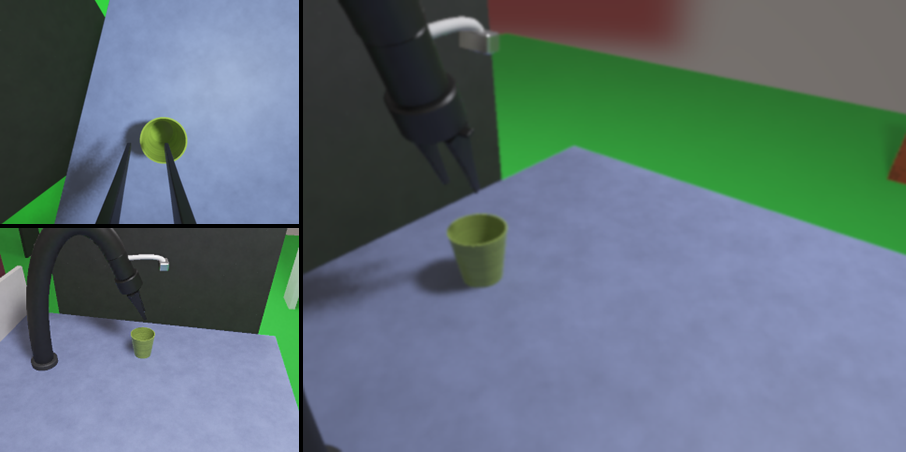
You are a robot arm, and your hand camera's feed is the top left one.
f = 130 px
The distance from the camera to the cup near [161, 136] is 32 cm.
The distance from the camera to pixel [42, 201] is 115 cm.
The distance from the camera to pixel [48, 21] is 48 cm.
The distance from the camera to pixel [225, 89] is 31 cm.
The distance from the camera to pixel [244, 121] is 31 cm.
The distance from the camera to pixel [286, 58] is 30 cm.
